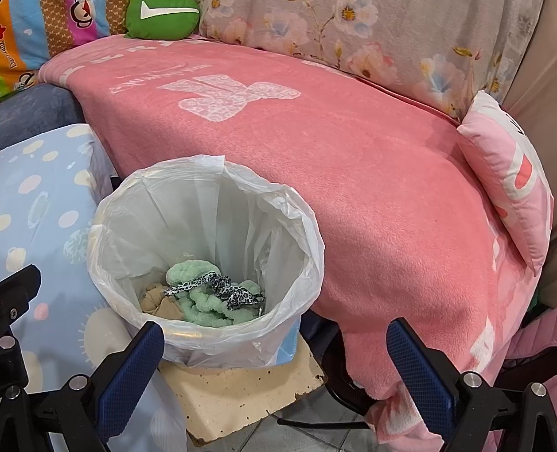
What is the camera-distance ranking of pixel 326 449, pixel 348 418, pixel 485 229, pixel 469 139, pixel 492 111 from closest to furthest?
pixel 485 229, pixel 469 139, pixel 492 111, pixel 326 449, pixel 348 418

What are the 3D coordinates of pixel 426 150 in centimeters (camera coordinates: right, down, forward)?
(29.5, -15.7, 48.2)

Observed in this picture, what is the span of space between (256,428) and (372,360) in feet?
2.06

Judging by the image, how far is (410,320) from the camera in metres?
0.30

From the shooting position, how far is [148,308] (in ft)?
1.15

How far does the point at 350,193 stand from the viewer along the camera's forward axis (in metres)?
0.33

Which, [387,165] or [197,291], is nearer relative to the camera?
[197,291]

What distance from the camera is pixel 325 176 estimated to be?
0.35 m

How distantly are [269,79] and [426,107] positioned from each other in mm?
496

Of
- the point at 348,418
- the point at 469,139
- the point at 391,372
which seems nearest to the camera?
the point at 391,372

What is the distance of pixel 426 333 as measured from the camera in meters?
0.29

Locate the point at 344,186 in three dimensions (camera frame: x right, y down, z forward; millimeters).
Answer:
(84, -51, 341)

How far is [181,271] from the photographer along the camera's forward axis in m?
0.39

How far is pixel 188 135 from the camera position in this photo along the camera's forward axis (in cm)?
38.4

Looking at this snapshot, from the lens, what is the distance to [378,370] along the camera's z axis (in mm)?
322

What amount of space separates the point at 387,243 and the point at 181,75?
57.9 cm

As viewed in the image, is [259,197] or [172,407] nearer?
[172,407]

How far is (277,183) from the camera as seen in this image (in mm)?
328

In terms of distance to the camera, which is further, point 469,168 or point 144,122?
point 469,168

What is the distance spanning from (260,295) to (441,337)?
24.6cm

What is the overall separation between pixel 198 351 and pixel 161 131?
1.175 feet

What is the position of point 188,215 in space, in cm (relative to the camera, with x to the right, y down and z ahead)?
(-13.2, -1.7, 39.2)

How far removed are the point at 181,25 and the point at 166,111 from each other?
2.976ft
